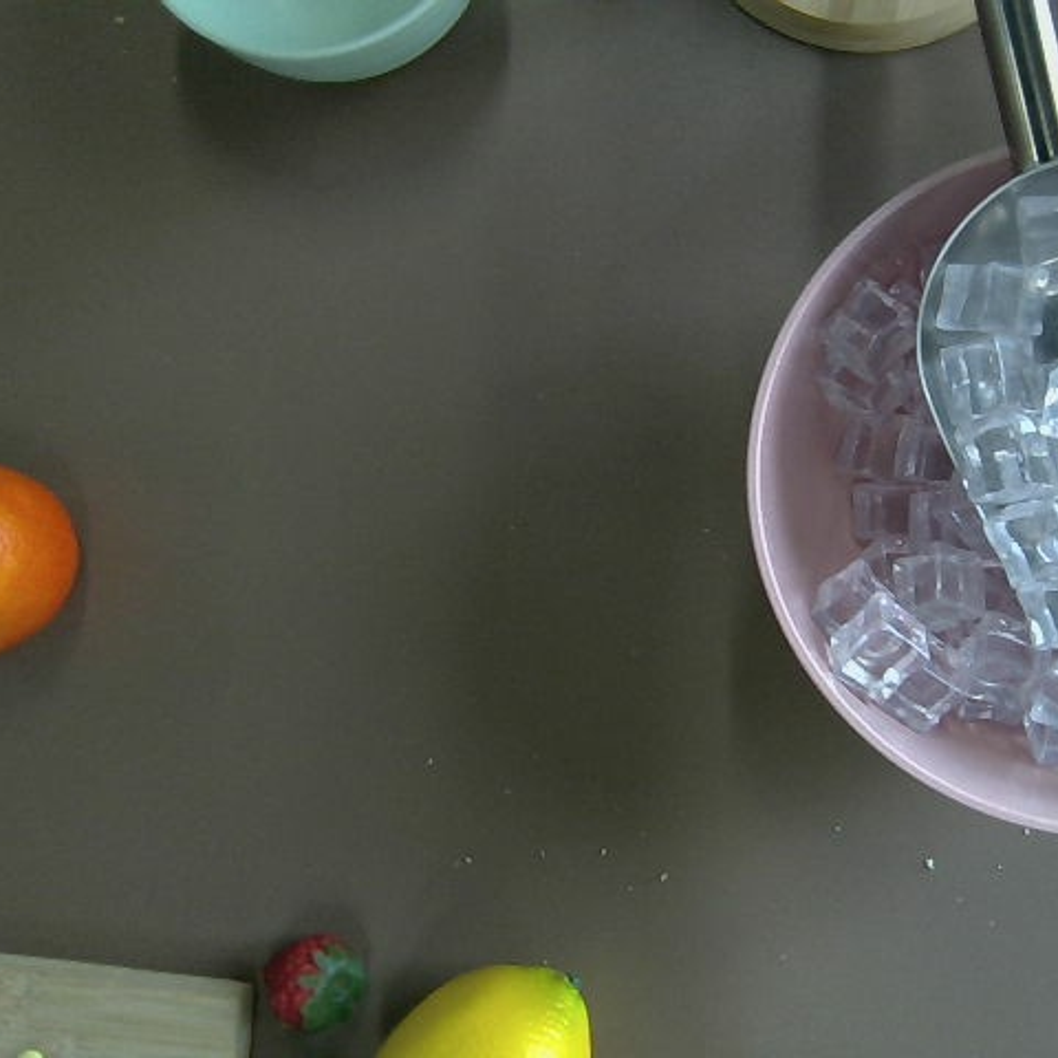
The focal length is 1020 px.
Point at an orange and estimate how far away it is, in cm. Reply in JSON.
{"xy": [20, 538], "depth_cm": 36.4}
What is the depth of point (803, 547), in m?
0.330
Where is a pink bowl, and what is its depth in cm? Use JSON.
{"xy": [981, 765], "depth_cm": 31.9}
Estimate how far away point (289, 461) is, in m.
0.400
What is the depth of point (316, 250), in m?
0.406
